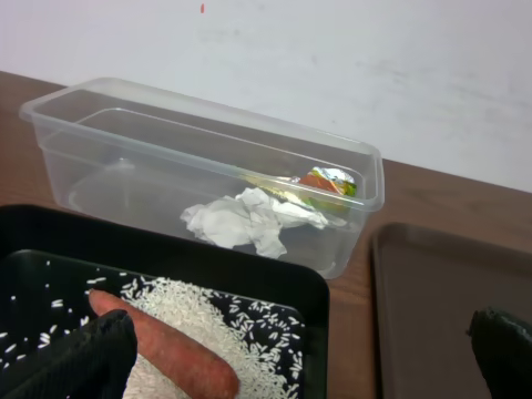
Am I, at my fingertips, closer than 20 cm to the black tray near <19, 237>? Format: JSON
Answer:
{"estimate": false}
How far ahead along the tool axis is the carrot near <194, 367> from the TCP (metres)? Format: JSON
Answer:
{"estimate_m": 0.080}
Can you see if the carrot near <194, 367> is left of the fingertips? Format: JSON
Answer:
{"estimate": true}
